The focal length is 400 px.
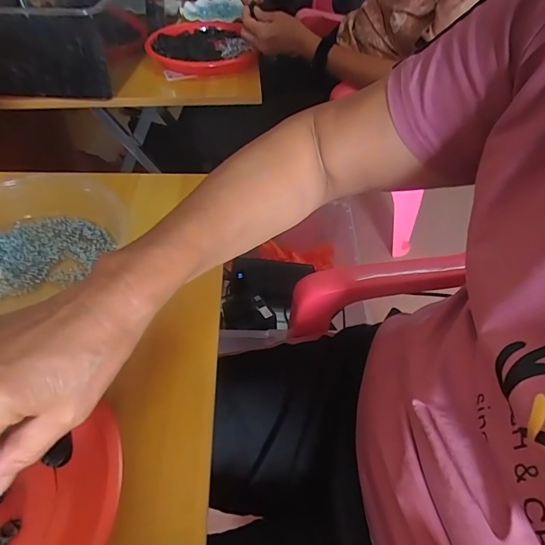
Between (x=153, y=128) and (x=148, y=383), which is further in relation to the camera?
(x=153, y=128)

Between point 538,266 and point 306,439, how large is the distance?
0.278 metres

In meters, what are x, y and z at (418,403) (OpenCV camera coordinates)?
(0.101, 0.091, 0.280)

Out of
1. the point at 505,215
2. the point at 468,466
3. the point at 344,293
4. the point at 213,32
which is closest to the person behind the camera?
the point at 505,215

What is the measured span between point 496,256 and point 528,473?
115mm

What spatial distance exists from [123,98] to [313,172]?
0.523 meters

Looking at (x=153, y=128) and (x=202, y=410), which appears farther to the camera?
(x=153, y=128)

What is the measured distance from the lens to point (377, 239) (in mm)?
1103

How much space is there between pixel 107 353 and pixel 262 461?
23.5cm

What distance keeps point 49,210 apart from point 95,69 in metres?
0.358

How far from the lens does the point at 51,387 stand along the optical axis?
211 mm

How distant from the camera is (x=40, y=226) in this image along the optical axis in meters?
0.416

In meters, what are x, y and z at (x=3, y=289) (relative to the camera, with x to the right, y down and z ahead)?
(-0.238, 0.015, 0.357)

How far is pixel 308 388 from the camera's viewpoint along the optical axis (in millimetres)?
411

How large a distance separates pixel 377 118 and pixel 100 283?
21.5 cm

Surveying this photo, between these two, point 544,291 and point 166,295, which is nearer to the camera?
point 544,291

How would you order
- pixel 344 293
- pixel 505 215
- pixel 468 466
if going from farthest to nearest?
pixel 344 293
pixel 468 466
pixel 505 215

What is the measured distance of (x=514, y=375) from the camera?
19.6 cm

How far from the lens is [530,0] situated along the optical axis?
0.205 m

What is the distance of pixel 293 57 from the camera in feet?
2.515

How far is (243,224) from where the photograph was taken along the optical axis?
309mm

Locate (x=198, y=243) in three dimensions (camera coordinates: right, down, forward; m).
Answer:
(-0.050, -0.019, 0.272)

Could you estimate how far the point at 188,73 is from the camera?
0.770 metres
